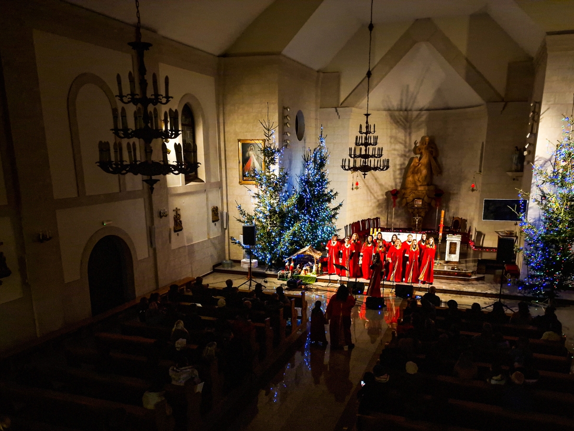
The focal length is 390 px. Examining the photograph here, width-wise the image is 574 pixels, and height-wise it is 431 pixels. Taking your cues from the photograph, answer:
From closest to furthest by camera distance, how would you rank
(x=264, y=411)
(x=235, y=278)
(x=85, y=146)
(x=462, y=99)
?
(x=264, y=411) < (x=85, y=146) < (x=235, y=278) < (x=462, y=99)

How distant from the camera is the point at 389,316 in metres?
9.62

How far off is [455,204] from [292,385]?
43.1 feet

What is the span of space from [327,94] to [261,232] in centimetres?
694

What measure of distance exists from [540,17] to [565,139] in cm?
323

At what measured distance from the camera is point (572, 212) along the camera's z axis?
9148 mm

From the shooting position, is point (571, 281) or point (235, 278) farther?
point (235, 278)

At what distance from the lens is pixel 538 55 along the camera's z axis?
11.9 metres

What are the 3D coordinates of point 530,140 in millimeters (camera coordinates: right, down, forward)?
(7450, -2284, 11650)

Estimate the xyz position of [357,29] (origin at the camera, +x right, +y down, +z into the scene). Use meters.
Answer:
(2.74, -7.16, 14.91)

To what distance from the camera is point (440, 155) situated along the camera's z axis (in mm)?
17136

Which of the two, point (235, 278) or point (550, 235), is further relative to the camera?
point (235, 278)

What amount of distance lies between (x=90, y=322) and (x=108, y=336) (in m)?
1.86

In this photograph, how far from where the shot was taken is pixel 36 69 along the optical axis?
7.65 meters

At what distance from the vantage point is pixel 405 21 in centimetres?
1426

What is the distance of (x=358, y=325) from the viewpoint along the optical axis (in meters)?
9.14

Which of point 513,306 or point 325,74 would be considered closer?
point 513,306

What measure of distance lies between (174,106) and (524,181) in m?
11.0

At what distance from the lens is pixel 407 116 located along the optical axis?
17300 millimetres

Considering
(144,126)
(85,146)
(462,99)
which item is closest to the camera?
(144,126)

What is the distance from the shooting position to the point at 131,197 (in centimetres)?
1012

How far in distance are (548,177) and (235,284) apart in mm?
9165

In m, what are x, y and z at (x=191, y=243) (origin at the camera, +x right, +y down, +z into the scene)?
(-3.01, 0.87, 12.34)
